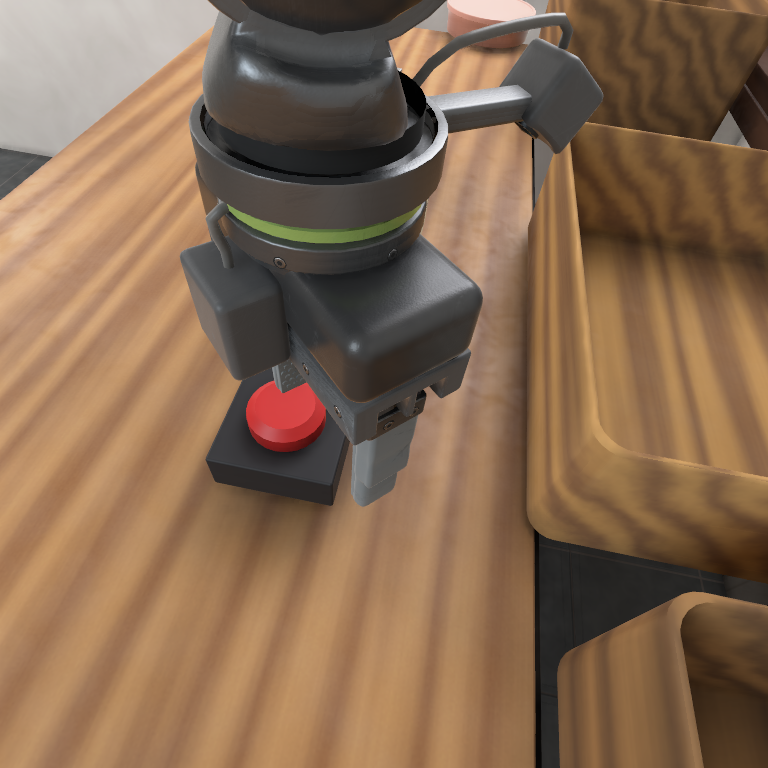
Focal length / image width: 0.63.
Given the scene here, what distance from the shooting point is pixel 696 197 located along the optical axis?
22.14 inches

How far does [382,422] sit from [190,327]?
0.376 meters

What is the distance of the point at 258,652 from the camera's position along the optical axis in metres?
0.319

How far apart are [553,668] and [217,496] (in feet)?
3.523

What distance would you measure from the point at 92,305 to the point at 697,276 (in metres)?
0.668

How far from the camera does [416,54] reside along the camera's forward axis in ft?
3.182

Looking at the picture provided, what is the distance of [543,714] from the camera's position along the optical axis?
1.075 metres

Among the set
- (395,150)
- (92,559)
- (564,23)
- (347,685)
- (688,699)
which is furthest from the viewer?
(92,559)

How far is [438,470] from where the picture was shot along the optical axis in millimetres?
409

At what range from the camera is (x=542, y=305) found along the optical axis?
1.501 ft

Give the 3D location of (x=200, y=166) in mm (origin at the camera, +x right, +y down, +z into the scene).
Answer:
(-48, -57, 128)

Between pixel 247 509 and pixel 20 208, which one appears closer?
pixel 247 509

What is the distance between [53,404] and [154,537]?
0.530 feet

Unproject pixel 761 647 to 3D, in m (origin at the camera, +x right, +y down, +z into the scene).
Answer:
(0.187, 0.131, 0.244)

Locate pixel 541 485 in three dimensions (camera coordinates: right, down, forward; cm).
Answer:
(11.4, 7.3, 35.5)

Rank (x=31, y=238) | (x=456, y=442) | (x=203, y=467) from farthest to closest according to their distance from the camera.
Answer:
(x=31, y=238), (x=456, y=442), (x=203, y=467)

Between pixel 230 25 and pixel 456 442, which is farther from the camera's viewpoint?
pixel 456 442

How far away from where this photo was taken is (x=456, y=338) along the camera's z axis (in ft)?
0.485

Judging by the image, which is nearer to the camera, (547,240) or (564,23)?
(564,23)

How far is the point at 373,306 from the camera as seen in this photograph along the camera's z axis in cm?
13.3

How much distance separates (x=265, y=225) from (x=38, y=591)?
1.107ft

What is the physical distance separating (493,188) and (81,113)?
7.136 feet

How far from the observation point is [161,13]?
173.0 cm
